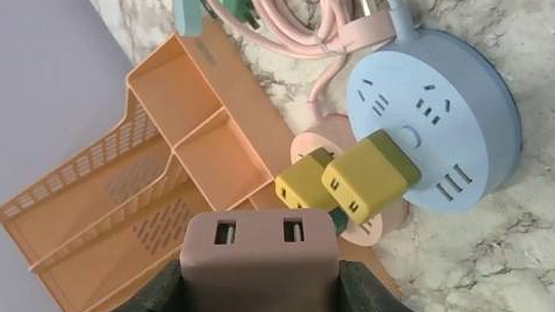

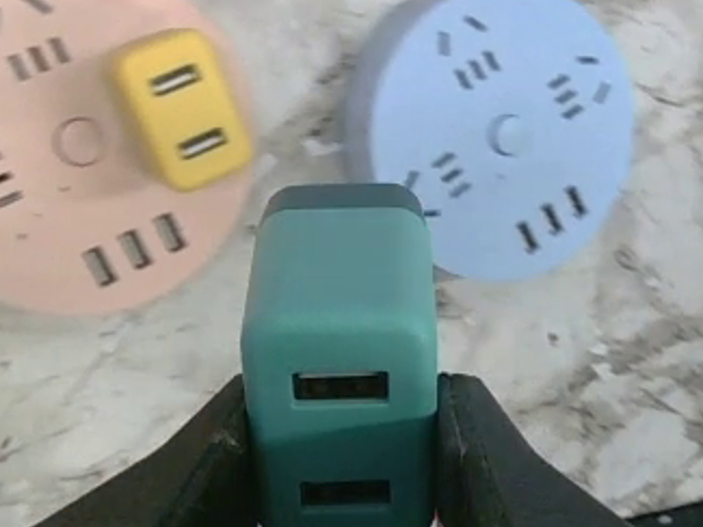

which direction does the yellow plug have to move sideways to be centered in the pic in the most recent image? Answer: right
